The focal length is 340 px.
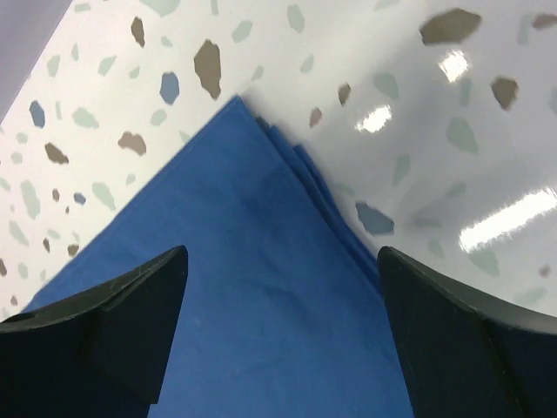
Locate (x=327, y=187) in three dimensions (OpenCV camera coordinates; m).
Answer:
(0.020, -0.013, 0.166)

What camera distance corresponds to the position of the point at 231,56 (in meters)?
0.16

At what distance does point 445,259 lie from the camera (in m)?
0.16

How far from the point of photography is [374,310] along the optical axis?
0.579ft

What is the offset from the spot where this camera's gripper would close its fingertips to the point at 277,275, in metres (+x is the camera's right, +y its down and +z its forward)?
(-0.003, 0.016, 0.039)

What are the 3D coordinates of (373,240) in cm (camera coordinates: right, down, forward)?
(4.3, 1.3, 16.7)

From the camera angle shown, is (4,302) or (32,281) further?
(4,302)

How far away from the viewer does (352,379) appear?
0.633 ft

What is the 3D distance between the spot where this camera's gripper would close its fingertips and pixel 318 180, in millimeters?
42

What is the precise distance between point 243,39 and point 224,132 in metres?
0.04

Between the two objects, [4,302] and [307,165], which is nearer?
[307,165]

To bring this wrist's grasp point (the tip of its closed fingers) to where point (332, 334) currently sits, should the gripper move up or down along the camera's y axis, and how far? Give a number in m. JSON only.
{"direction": "down", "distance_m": 0.048}

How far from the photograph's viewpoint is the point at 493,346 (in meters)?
0.07

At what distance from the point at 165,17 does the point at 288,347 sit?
0.19 metres

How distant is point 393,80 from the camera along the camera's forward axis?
0.14 meters

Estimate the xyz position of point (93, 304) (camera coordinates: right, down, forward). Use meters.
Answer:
(-0.048, 0.022, 0.084)

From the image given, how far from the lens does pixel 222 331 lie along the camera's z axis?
8.37 inches

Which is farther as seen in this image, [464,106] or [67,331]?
[464,106]

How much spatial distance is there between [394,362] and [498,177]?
107 mm

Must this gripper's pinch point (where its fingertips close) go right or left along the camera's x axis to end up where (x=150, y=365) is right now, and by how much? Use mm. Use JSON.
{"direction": "left", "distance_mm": 42}

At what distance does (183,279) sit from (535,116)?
15.6 cm

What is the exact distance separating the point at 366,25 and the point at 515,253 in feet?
0.38

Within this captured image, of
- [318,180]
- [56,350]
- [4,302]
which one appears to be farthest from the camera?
[4,302]

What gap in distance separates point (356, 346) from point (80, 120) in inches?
8.09

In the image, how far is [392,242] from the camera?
0.17 metres

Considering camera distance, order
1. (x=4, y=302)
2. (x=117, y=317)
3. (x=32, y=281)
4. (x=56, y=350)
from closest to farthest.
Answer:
1. (x=56, y=350)
2. (x=117, y=317)
3. (x=32, y=281)
4. (x=4, y=302)

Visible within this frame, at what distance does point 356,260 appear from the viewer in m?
0.17
